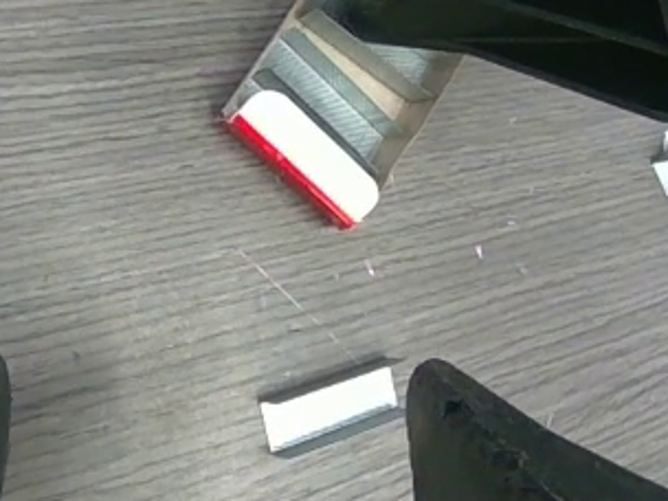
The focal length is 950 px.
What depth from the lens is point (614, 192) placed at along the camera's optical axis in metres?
0.276

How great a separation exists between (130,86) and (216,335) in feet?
0.182

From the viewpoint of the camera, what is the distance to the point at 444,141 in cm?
24.2

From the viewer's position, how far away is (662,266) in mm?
286

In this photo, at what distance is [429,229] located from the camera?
9.35 inches

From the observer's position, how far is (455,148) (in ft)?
0.801

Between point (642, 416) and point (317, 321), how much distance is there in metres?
0.112

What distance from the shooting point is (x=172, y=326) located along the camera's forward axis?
0.644 feet

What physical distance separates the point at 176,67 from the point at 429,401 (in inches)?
4.00

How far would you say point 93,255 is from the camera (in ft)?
0.614

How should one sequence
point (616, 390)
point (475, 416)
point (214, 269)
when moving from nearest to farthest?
point (475, 416) → point (214, 269) → point (616, 390)

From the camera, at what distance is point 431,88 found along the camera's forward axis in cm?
23.9

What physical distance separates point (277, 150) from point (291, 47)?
0.029 meters

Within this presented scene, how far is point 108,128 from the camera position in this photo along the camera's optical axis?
19.1cm

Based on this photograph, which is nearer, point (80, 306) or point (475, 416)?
point (475, 416)

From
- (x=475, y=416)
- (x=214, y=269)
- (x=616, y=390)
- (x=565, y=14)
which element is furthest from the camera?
(x=616, y=390)

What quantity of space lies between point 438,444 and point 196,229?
0.090 meters

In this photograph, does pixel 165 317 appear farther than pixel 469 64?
No

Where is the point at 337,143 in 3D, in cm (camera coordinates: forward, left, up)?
(21.3, 0.0, 2.4)

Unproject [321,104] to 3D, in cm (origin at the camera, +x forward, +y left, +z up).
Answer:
(21.9, 0.3, 3.3)

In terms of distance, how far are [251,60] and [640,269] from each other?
133 mm

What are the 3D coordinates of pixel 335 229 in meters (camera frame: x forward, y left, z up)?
(0.221, 0.000, 0.005)

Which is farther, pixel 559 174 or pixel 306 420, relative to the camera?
pixel 559 174
